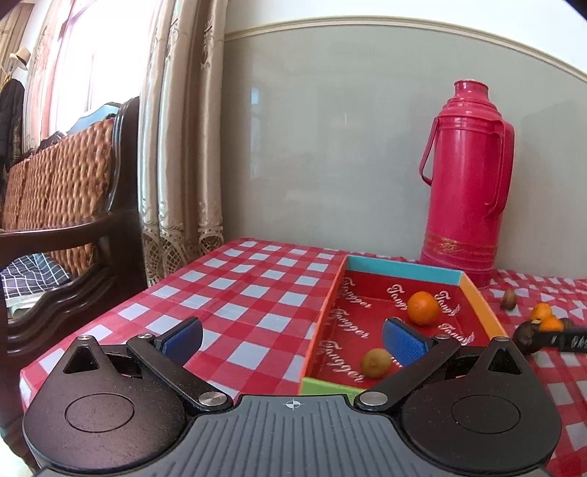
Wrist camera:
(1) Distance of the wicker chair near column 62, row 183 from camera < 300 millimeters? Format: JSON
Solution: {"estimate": false}
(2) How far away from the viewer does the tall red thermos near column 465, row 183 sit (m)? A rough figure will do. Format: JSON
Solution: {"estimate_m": 0.36}
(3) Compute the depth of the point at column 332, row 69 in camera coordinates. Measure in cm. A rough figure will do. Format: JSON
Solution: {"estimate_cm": 51}
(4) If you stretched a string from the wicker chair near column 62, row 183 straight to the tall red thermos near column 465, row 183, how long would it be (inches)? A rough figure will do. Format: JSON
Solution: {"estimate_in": 44}
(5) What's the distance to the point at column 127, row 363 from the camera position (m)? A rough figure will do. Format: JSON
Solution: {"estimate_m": 0.08}
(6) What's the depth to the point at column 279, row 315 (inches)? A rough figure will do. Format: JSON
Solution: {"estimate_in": 13}
